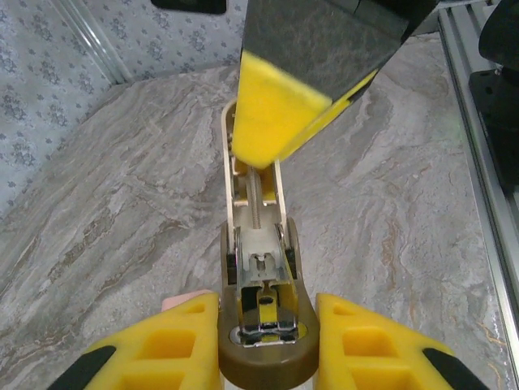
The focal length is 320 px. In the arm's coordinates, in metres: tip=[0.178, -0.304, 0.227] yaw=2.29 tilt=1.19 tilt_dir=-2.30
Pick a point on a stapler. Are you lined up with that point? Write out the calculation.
Stapler: pixel (258, 244)
Where the gripper would land, going straight down: (267, 315)
Gap right in the picture ≈ -0.001 m
Gap up in the picture ≈ 0.023 m
Picture right, in the arm's axes = (cos(yaw), sin(yaw)) = (cos(2.29), sin(2.29)) = (-0.659, 0.752)
Picture up, in the arm's axes = (-sin(yaw), cos(yaw)) = (-0.752, -0.659)
Move = gap right × picture right + gap up × picture up = -0.001 × (-0.659, 0.752) + 0.023 × (-0.752, -0.659) = (-0.017, -0.016) m
Goal = tip + move = (0.178, -0.304) + (-0.017, -0.016) = (0.161, -0.320) m
Distance to move = √((-0.017)² + (-0.016)²) = 0.023 m
Lined up (within 0.02 m)? 0.023 ≥ 0.02, so no
